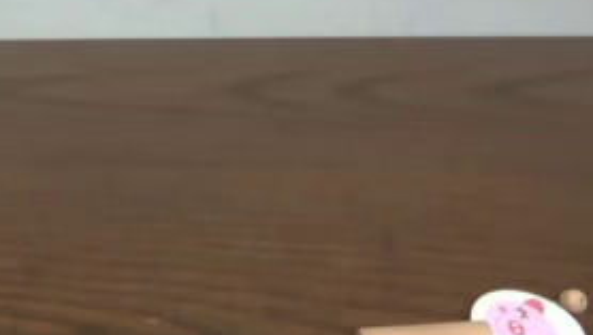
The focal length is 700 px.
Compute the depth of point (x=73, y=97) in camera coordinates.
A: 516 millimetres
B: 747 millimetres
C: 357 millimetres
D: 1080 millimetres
A
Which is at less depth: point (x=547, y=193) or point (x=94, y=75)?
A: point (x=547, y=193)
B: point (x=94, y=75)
A
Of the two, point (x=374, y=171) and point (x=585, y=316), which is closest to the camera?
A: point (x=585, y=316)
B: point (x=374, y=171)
A
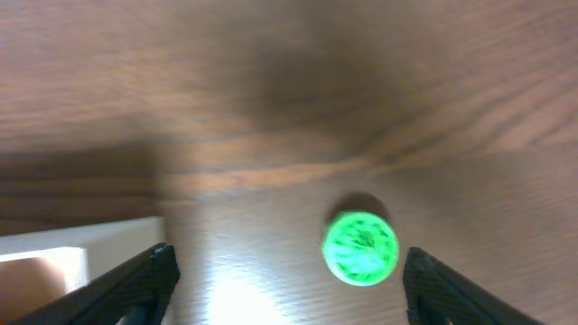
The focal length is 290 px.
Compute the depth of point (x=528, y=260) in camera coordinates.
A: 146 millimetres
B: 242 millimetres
B
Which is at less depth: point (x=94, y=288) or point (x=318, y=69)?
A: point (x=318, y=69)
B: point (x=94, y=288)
B
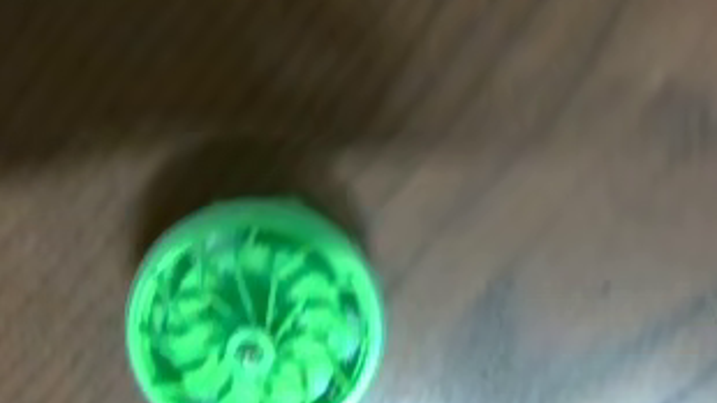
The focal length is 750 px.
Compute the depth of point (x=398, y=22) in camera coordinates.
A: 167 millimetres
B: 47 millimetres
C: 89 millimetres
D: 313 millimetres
A
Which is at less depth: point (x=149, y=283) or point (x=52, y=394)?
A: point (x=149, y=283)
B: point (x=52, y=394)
A
